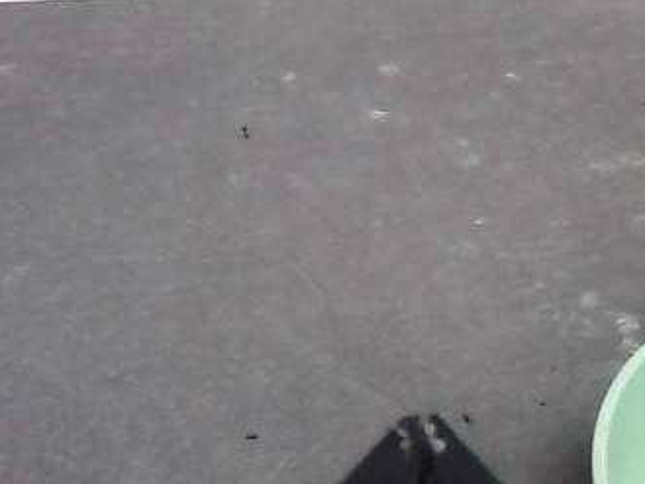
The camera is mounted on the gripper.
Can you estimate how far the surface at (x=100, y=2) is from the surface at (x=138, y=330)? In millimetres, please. Estimated: 473 mm.
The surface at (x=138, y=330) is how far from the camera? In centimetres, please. That's 36.9 cm.
